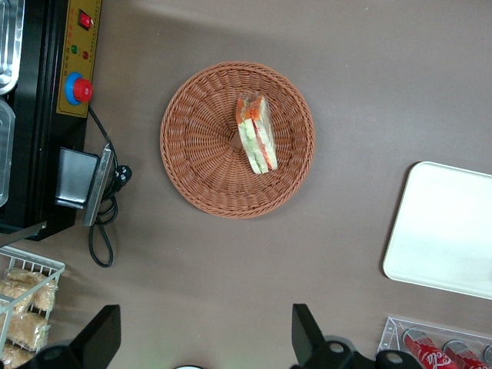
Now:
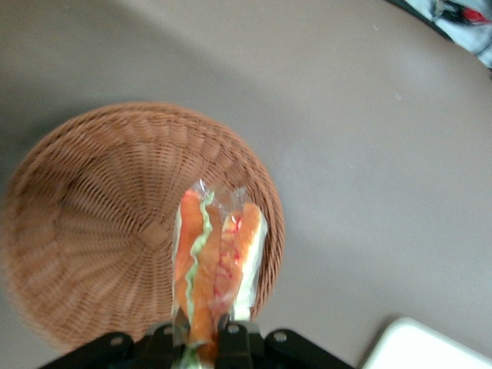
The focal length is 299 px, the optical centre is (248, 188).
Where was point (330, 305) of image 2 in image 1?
[362, 163]
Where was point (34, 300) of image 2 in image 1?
[187, 189]
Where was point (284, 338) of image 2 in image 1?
on the gripper
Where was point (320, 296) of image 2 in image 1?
[353, 158]
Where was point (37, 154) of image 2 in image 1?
[170, 110]
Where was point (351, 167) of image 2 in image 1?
[348, 67]
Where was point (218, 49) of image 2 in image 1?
[242, 24]
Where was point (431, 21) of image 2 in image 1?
out of view
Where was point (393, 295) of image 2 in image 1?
[408, 146]
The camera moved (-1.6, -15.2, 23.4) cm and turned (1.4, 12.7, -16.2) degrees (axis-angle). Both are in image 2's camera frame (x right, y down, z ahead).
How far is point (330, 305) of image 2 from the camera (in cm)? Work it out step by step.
In image 1: (362, 163)
Lens distortion: small
Corrected for the turn = (362, 163) rotated by (-1.4, -12.7, 16.2) degrees = (293, 193)
Shift in y = 193 - 305 = -112 px
Pixels from centre = 193 - 188 = 5 px
Depth = (focal length * move down - pixels from centre * move ahead) / shift = (299 * (-15.2) - 5 * 23.4) / (-112) = (-4544.8 - 117) / (-112) = -4661.8 / (-112) = 41.6 cm
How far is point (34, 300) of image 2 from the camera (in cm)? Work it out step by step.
In image 1: (187, 189)
Lens distortion: small
Corrected for the turn = (187, 189) rotated by (-1.4, -12.7, 16.2) degrees = (116, 168)
Shift in y = 168 - 300 = -132 px
Pixels from centre = 168 - 188 = -20 px
Depth = (focal length * move down - pixels from centre * move ahead) / shift = (299 * (-15.2) - (-20) * 23.4) / (-132) = (-4544.8 - (-468)) / (-132) = -4076.8 / (-132) = 30.9 cm
